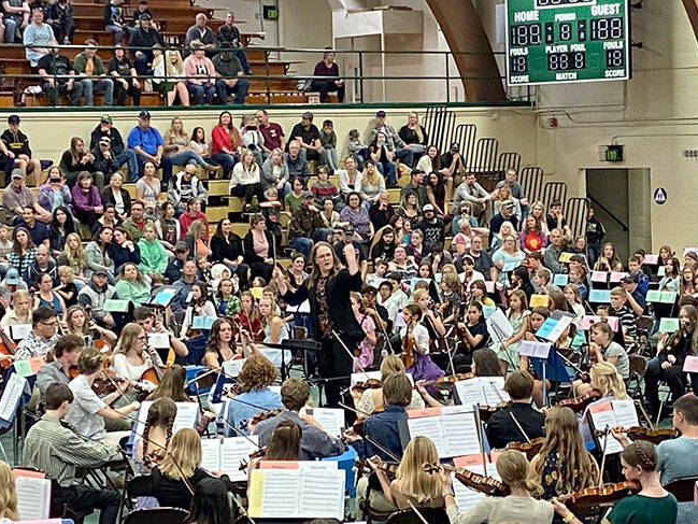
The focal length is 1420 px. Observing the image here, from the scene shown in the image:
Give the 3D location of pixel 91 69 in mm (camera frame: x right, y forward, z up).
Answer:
(-3958, 22125, 2967)

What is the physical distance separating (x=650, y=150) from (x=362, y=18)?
6.47 m

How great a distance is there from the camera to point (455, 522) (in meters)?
7.92

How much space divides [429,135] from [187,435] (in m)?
17.0

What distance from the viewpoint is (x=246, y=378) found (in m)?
10.3

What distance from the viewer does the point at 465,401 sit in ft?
34.9

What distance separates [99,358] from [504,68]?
17479mm

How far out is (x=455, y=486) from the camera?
8.45 m

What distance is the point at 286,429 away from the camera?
807 cm

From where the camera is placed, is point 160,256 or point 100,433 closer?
point 100,433

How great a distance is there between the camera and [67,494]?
9641 mm

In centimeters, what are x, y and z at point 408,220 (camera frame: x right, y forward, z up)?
(86, 2052, 60)

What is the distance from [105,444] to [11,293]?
6086 mm

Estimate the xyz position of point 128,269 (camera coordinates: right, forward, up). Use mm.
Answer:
(-2464, 16023, -85)

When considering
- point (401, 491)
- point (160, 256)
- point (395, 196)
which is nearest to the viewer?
point (401, 491)

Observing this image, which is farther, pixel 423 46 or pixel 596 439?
pixel 423 46

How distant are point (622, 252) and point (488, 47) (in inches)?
181

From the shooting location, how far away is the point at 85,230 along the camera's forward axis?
19.0m

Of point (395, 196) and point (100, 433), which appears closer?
point (100, 433)

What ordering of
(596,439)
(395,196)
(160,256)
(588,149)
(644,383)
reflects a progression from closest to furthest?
(596,439) → (644,383) → (160,256) → (395,196) → (588,149)

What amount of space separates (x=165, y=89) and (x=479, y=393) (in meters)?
13.3

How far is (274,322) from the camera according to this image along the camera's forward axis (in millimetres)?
14016

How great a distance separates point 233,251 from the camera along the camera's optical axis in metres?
18.8
